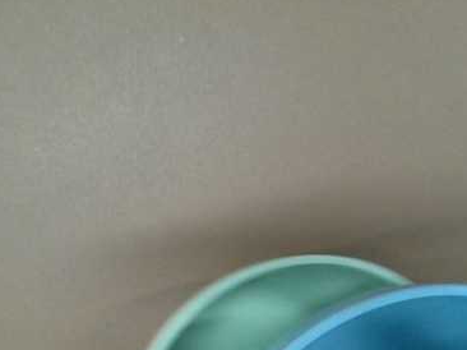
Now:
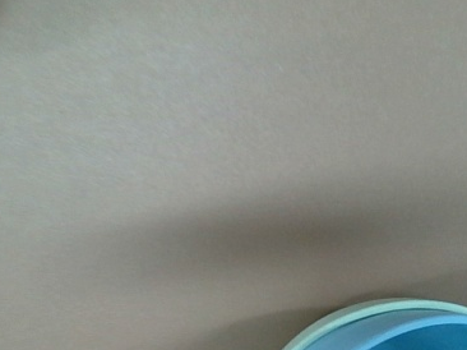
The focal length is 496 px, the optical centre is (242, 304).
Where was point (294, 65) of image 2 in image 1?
[192, 37]
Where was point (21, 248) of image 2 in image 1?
out of view
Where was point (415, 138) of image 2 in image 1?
[321, 109]
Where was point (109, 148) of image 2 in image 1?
[8, 126]
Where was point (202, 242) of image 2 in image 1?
[109, 220]
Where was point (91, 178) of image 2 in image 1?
out of view
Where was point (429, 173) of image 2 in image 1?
[338, 144]
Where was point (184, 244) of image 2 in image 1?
[91, 223]
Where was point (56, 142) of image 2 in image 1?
out of view
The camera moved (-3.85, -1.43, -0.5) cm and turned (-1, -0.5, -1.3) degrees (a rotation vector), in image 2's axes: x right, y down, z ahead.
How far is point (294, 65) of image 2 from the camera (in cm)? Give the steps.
In image 1: (192, 37)
Lens distortion: small
Corrected for the turn = (192, 37) rotated by (1, 0.5, 1.3) degrees = (202, 25)
Shift in x = 202 − 294 = -92 px
Pixels from centre = 202 − 242 = -40 px
Depth = (focal length × move right − pixels from centre × move ahead) / shift = (496 × (-3.85) − (-40) × (-0.5)) / (-92) = (-1909.6 − 20) / (-92) = -1929.6 / (-92) = 21.0 cm
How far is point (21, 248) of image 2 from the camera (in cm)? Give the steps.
In image 1: out of view, so can't triangulate
Depth by eye ≈ 22.5 cm
